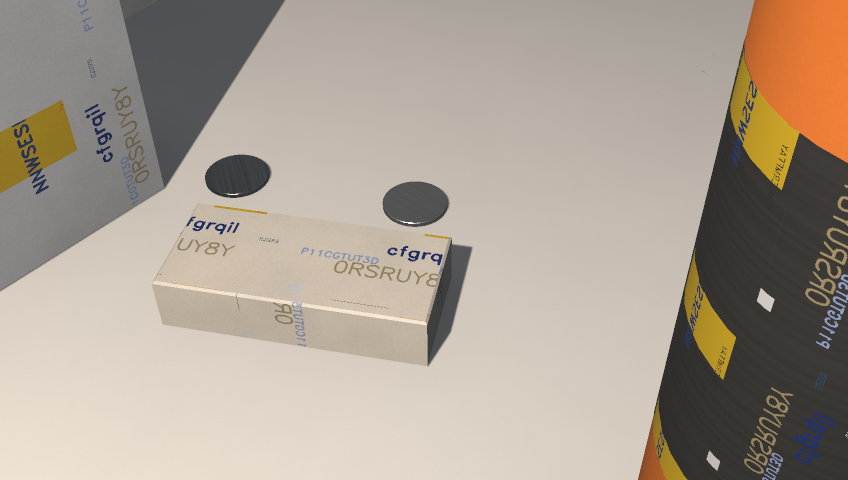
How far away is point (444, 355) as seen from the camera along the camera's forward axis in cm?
32.3

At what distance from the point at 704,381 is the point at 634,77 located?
0.26 meters

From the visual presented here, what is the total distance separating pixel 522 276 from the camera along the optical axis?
1.148 feet

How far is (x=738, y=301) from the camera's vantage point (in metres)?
0.19

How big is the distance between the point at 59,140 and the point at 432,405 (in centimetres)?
15.6

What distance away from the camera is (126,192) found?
372 millimetres

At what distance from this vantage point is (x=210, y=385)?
0.32m

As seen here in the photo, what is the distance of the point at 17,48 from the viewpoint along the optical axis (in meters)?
0.31

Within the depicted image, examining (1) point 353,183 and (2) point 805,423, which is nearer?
(2) point 805,423

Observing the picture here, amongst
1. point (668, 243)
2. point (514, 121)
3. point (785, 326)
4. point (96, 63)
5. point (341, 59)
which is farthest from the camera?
point (341, 59)

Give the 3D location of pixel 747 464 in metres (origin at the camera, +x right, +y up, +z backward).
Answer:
(0.068, -0.047, -0.208)

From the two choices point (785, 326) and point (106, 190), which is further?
point (106, 190)

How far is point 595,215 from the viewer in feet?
1.23

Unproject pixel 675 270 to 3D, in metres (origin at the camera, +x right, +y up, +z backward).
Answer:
(0.090, -0.011, -0.352)

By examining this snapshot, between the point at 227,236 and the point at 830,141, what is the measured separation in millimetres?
223

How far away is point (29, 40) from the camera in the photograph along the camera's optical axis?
312 millimetres

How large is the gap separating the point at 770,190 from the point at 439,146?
0.795 feet

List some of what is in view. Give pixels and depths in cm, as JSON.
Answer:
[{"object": "box", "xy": [307, 283], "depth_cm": 31.8}]
